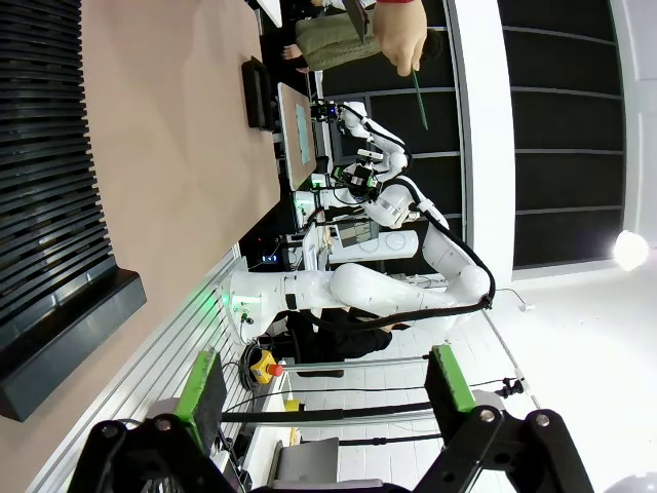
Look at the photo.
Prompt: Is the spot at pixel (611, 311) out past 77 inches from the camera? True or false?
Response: True.

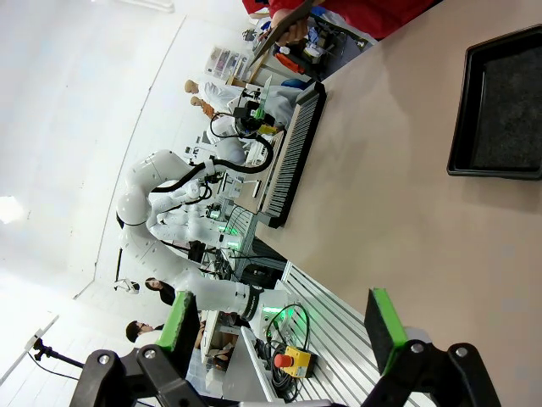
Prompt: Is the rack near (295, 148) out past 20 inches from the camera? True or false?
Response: True.

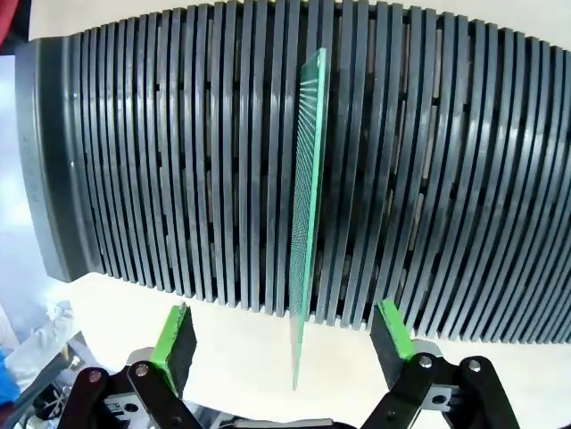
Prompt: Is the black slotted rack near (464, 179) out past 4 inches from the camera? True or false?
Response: True.

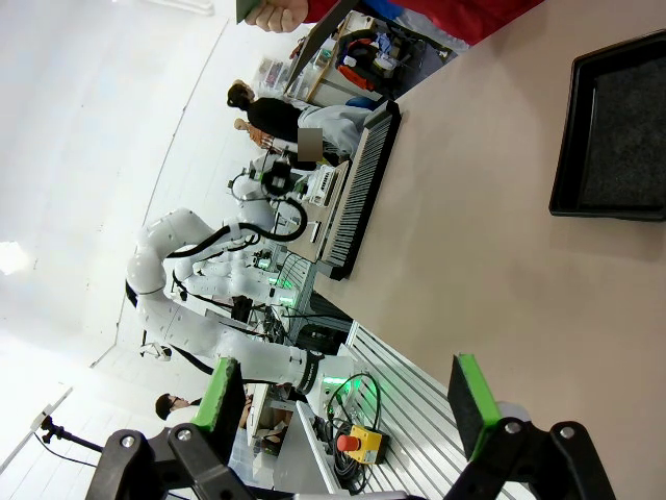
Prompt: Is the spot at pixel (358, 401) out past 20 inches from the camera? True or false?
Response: True.

